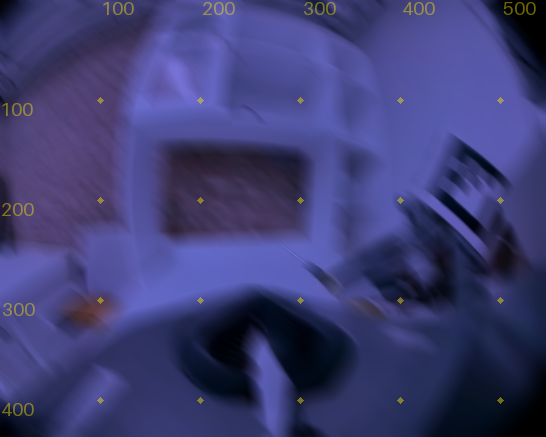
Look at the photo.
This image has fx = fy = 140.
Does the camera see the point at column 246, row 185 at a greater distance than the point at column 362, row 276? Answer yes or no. Yes
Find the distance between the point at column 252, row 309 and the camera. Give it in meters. About 0.093 meters
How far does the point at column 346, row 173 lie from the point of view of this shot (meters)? About 0.795 meters
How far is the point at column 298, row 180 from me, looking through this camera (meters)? About 0.807 meters
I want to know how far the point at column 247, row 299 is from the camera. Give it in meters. About 0.091 meters
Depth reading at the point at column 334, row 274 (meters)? About 0.509 meters
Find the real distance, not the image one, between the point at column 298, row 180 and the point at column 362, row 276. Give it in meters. About 0.743 meters
